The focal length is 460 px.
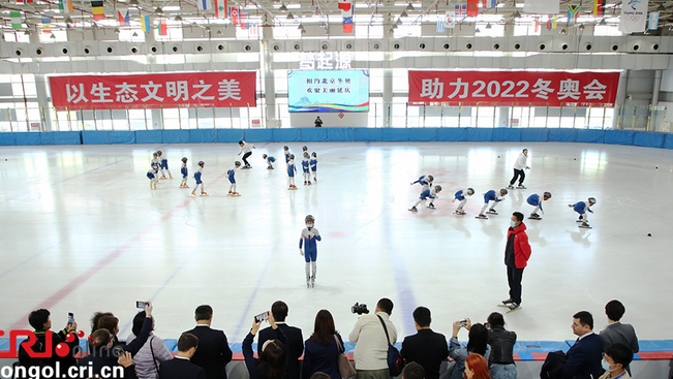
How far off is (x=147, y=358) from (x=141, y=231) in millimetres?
7813

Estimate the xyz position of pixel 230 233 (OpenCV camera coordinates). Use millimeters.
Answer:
(-2484, 1038, 10719)

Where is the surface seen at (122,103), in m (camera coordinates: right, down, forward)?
(-14.68, -5.90, 31.44)

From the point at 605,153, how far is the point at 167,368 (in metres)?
25.7

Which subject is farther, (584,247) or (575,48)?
(575,48)

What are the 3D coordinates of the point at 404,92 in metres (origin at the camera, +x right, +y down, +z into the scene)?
(4.95, -7.03, 32.77)

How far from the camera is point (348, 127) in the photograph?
100.0ft

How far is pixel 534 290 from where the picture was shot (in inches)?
296

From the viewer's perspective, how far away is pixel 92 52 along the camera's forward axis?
98.6 feet

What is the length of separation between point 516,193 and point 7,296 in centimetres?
1338

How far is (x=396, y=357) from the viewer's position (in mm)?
3945

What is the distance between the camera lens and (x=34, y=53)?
3022 centimetres

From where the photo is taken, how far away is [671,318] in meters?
6.45

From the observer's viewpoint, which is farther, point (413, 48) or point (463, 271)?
point (413, 48)

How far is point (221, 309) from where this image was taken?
6926mm

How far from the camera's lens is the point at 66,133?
99.3 ft

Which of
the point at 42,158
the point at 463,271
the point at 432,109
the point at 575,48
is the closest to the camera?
the point at 463,271

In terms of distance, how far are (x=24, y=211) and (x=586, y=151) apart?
83.8ft

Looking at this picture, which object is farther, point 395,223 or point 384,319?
point 395,223

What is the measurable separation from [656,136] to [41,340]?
31015 millimetres

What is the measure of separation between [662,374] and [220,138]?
93.9ft

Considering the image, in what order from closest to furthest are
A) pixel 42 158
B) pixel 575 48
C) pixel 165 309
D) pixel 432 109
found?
1. pixel 165 309
2. pixel 42 158
3. pixel 575 48
4. pixel 432 109

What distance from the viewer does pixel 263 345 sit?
3940mm
